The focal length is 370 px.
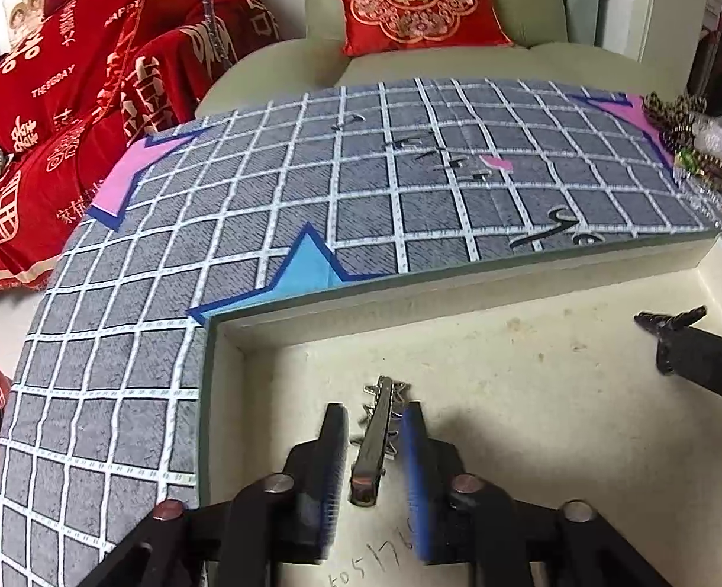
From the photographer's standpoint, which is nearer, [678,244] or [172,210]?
[678,244]

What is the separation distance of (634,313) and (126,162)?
483mm

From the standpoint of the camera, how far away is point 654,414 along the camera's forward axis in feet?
0.396

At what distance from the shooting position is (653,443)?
4.46 inches

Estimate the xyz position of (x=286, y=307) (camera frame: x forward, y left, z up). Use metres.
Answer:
(0.147, 0.030, -0.005)

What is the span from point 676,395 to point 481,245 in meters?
0.135

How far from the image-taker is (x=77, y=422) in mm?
159

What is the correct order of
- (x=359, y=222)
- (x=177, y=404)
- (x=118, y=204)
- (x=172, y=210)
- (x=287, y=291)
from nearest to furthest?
(x=177, y=404) → (x=287, y=291) → (x=359, y=222) → (x=172, y=210) → (x=118, y=204)

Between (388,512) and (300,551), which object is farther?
(388,512)

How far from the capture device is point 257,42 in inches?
41.86

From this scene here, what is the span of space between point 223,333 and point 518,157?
0.760 feet

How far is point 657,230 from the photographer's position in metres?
0.188

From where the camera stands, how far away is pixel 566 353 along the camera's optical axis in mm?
147

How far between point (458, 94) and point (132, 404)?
0.369 m

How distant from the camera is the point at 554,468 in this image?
118 mm

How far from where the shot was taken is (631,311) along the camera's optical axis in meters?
0.153

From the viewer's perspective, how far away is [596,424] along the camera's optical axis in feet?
0.410

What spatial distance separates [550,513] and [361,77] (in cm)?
77.4

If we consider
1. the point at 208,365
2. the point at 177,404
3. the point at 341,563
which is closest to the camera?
the point at 341,563

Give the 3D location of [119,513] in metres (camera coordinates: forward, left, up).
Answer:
(0.127, 0.122, -0.105)

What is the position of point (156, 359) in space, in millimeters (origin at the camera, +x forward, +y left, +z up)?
(178, 114, -35)

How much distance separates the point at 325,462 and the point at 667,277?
21.2 centimetres
